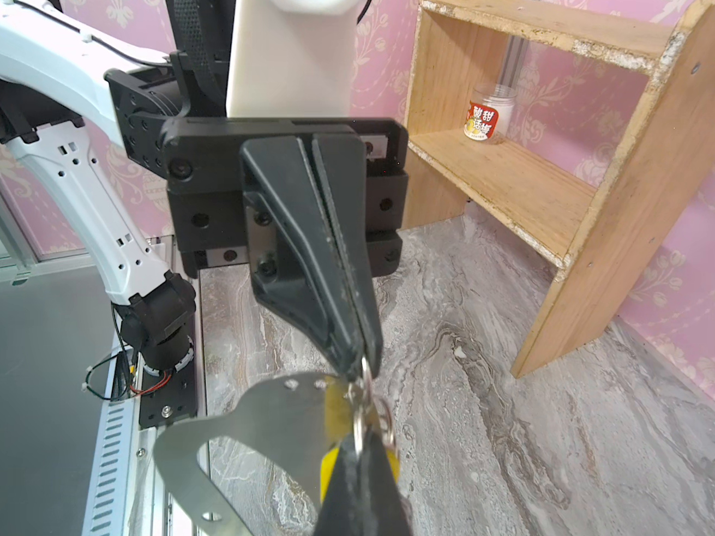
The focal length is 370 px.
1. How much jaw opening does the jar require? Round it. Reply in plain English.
I'd put it at 8 cm.
